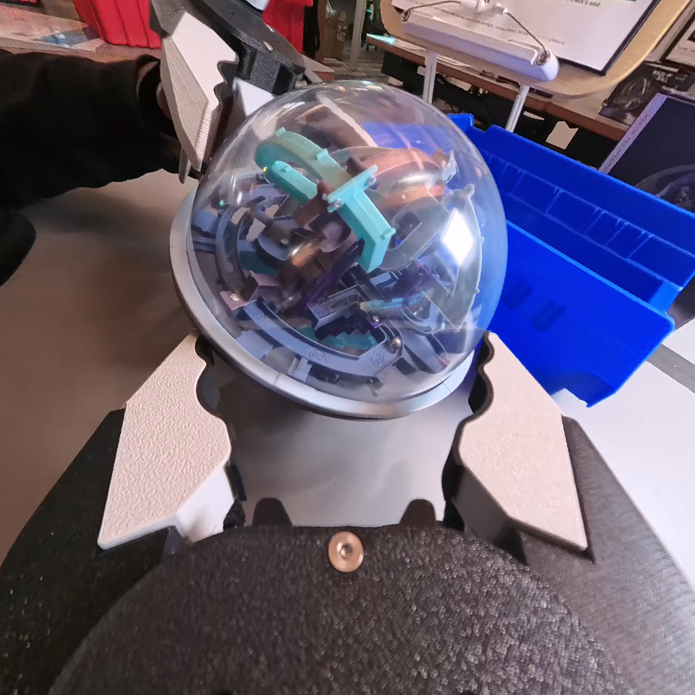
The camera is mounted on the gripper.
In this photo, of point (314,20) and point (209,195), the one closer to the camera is point (209,195).
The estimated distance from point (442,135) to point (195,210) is 9.6 centimetres.
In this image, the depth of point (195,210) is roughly 10.8 centimetres.
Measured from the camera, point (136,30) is 51.2 centimetres away.
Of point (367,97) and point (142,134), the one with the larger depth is point (142,134).
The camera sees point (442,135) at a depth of 10.8 centimetres.
